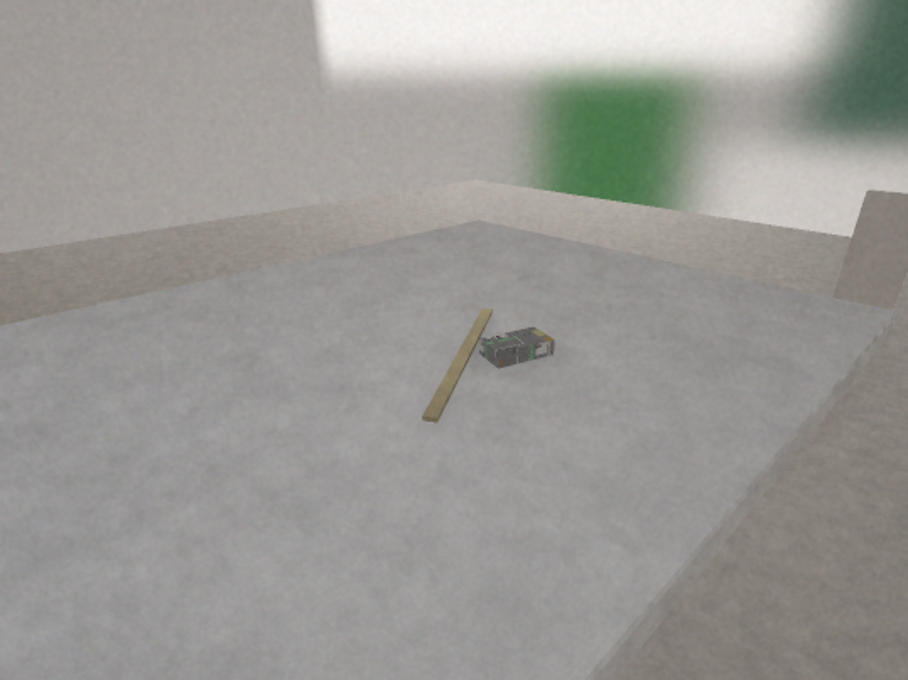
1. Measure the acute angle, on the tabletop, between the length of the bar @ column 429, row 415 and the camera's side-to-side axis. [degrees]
76 degrees
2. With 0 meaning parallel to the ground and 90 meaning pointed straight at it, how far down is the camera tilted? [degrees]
25 degrees
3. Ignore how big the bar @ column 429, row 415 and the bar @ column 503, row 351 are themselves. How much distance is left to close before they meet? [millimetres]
7 millimeters
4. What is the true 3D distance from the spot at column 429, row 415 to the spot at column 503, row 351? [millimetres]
106 millimeters
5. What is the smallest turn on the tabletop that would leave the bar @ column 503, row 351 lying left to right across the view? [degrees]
26 degrees
